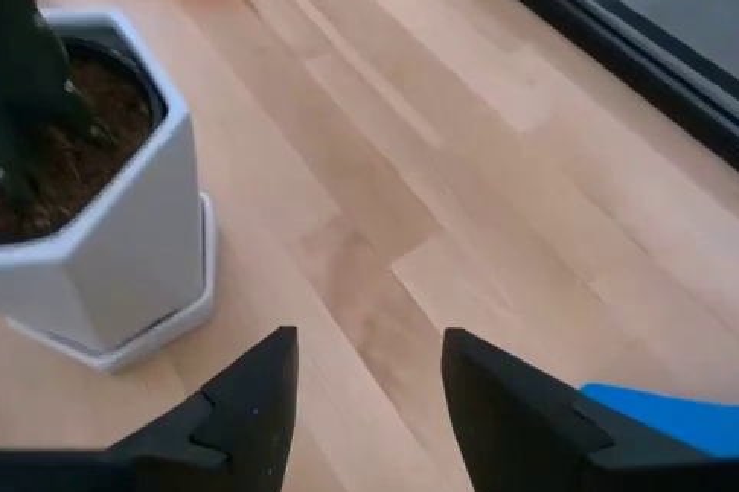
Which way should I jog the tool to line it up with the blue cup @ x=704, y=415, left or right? Confirmed: right.
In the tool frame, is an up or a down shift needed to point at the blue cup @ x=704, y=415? It's down in the gripper's frame.
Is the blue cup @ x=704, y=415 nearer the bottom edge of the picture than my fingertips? Yes.
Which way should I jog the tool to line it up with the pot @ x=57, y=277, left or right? Confirmed: left.
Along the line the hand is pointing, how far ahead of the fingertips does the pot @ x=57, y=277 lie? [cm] Roughly 6 centimetres.
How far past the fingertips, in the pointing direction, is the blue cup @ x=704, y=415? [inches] Something like 4 inches.
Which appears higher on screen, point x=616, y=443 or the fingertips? In the camera image, the fingertips appear higher than point x=616, y=443.
